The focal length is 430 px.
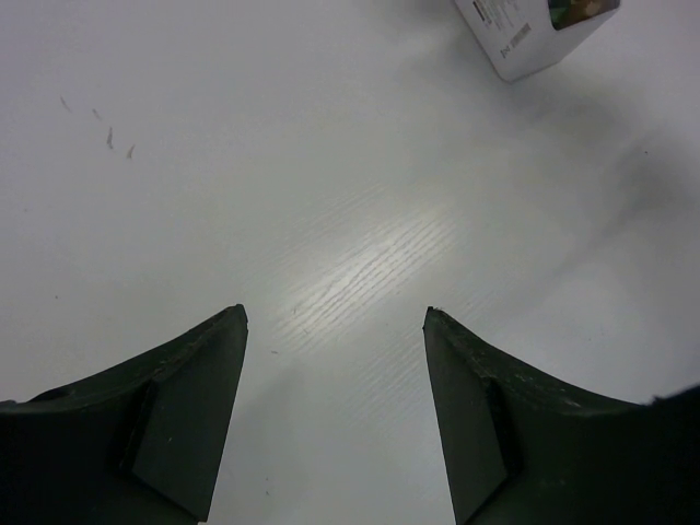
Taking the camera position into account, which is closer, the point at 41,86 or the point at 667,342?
the point at 41,86

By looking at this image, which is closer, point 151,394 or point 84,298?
point 151,394

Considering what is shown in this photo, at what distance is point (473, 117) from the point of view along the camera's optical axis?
1.305 feet

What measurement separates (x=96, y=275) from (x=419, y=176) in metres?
0.258

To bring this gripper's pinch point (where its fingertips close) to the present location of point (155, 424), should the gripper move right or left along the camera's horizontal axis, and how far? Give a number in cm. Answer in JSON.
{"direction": "left", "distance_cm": 3.2}

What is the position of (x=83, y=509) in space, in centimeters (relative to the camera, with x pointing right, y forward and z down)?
(-4.2, 6.6, 3.8)

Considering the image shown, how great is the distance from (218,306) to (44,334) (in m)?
0.108

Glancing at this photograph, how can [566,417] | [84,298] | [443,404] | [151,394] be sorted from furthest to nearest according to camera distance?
[84,298] > [443,404] > [151,394] > [566,417]

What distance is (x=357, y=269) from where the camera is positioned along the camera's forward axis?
0.336 metres

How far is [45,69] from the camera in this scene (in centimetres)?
30.9

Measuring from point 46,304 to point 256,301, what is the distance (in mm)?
134

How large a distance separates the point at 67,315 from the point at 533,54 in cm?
42.8

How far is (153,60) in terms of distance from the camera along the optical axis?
0.331m

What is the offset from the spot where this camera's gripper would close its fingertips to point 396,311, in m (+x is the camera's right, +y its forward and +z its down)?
(0.040, 0.187, 0.019)

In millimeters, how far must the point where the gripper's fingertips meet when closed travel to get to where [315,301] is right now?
174

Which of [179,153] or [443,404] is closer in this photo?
[443,404]

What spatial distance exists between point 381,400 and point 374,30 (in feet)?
1.066

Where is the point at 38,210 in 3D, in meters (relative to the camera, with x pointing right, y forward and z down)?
(-0.213, 0.287, -0.035)

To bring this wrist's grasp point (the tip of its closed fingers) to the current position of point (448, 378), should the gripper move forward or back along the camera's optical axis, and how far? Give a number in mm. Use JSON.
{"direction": "back", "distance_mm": 35}

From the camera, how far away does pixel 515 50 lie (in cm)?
39.4

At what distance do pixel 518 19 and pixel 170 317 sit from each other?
0.381 metres

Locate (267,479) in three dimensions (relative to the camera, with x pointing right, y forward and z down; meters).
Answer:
(-0.058, 0.287, 0.146)

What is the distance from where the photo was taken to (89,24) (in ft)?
1.065

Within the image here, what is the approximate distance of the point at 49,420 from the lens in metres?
0.055

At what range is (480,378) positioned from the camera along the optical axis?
0.086 m

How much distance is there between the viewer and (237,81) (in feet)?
1.134

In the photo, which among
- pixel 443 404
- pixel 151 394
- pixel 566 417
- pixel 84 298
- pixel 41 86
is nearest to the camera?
pixel 566 417
